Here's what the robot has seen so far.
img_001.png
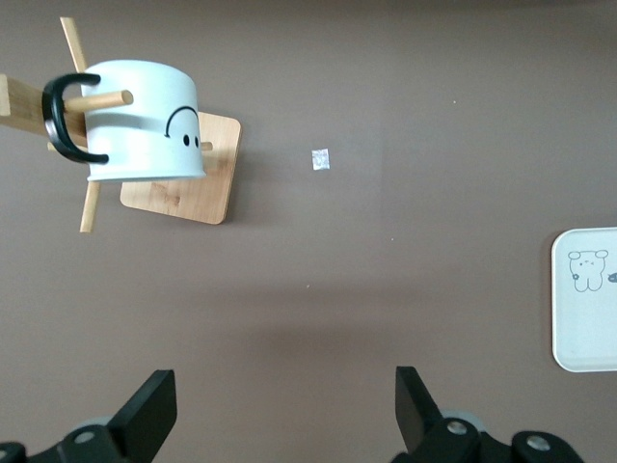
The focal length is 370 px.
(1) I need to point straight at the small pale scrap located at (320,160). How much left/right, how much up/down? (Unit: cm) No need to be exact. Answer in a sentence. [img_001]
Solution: The move is 2 centimetres to the right and 14 centimetres up.
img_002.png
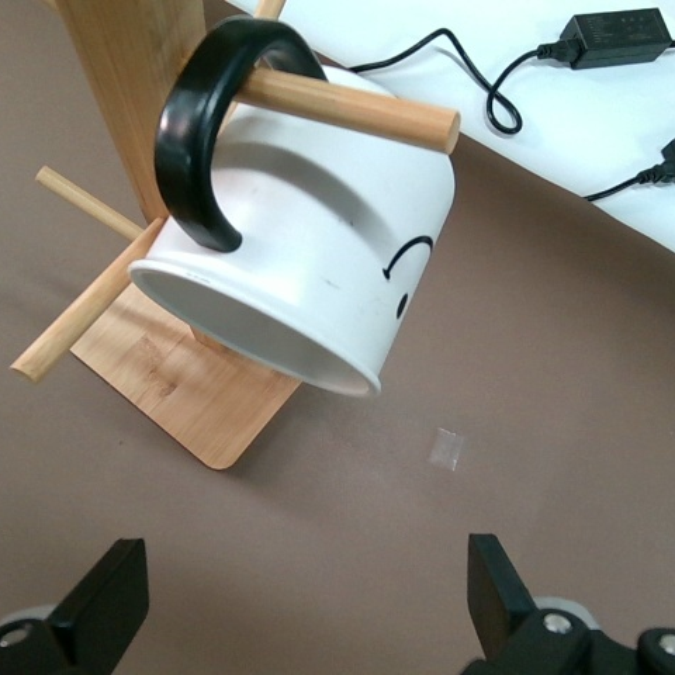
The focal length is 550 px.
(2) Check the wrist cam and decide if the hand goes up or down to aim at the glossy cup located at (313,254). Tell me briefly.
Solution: Go up.
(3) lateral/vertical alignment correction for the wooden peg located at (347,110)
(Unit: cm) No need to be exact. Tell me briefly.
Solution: You'd go 1 centimetre to the right and 12 centimetres up.
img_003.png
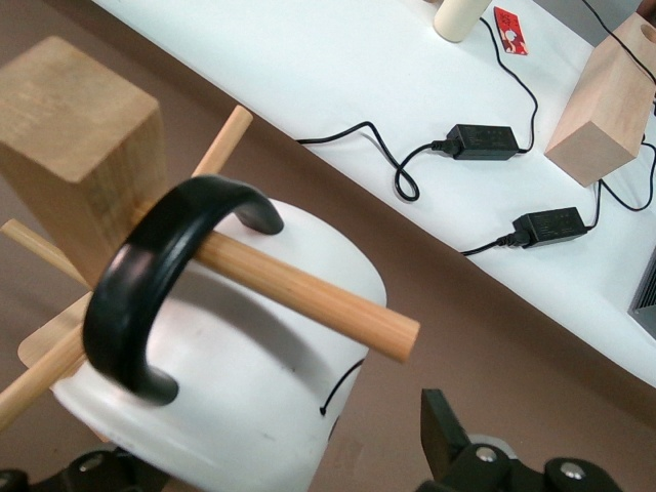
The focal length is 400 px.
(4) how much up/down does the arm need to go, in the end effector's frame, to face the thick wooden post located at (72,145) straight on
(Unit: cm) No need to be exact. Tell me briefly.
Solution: You need 9 centimetres up.
